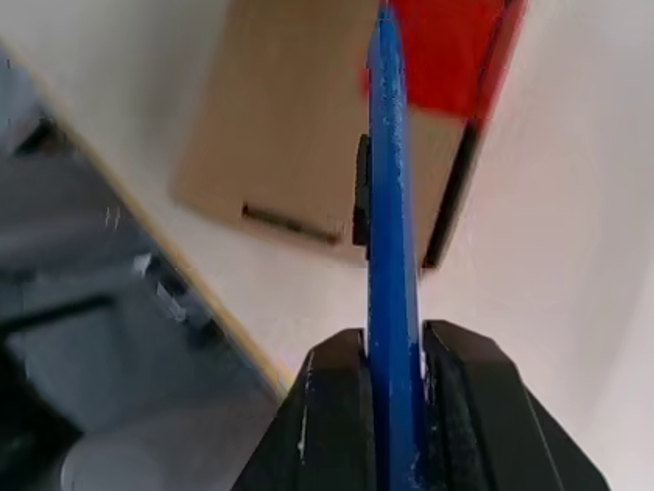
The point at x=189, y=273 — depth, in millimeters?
About 269 mm.
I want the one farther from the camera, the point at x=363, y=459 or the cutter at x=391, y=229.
The cutter at x=391, y=229.
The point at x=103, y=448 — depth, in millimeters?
About 394 mm.
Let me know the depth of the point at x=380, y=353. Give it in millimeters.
About 78 mm.
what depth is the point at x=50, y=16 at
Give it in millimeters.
About 318 mm.
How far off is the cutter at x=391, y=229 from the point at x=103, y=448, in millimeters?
About 366 mm.
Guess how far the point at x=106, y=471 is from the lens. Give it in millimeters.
About 382 mm.
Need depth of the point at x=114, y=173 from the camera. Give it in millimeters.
About 296 mm.
